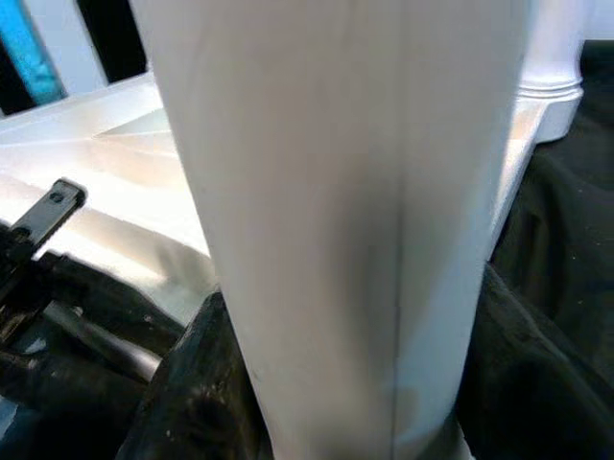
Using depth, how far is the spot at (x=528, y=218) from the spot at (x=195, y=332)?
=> Approximately 26.1 cm
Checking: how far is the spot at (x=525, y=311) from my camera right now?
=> Approximately 6.2 cm
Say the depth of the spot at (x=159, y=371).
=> Approximately 6.0 cm
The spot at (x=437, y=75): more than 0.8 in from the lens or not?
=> Yep
